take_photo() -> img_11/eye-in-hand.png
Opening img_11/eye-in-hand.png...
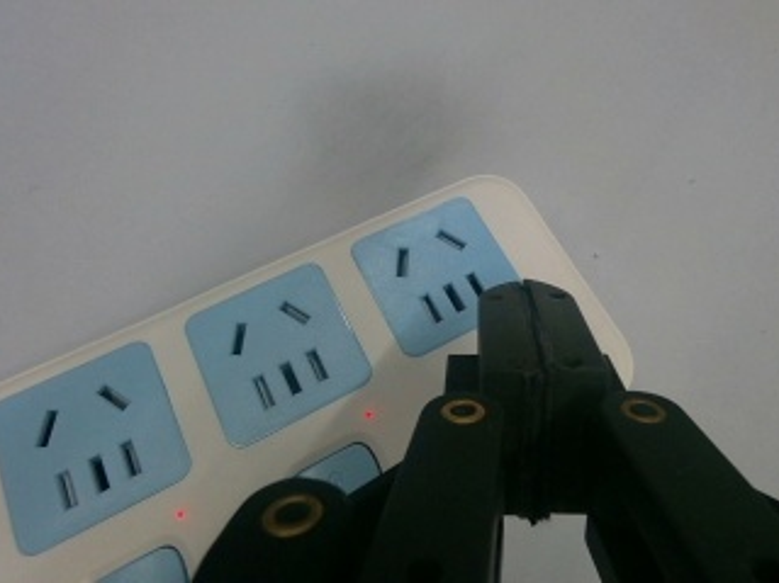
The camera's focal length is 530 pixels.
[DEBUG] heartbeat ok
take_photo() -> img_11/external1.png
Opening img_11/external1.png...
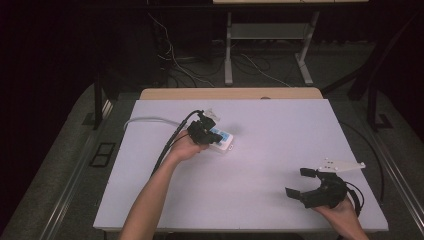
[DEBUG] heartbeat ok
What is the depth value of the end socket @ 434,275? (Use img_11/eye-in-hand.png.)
Maybe 13.0cm.
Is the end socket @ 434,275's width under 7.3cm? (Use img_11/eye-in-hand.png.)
Yes
